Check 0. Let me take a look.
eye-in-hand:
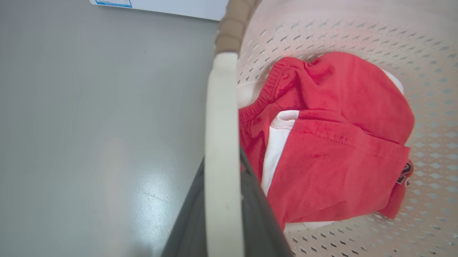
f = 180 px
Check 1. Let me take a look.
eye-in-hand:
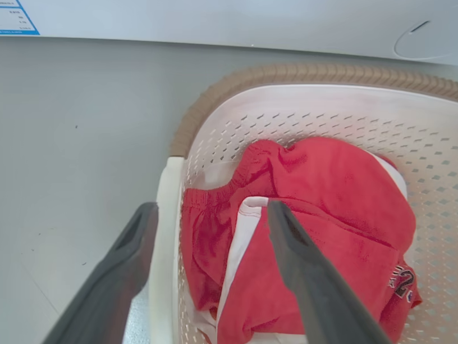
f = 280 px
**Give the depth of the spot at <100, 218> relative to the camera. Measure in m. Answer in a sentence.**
Measured from the camera, the spot at <100, 218> is 0.245m away.

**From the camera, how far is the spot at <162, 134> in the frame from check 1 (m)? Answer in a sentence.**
The spot at <162, 134> in the frame from check 1 sits 0.279m from the camera.

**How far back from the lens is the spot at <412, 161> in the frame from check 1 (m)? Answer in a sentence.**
Relative to the camera, the spot at <412, 161> in the frame from check 1 sits at a depth of 0.275m.

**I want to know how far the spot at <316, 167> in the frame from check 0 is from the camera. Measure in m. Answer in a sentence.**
From the lens, the spot at <316, 167> in the frame from check 0 is about 0.144m away.

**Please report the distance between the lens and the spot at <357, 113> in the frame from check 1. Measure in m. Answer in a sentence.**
The spot at <357, 113> in the frame from check 1 sits 0.217m from the camera.

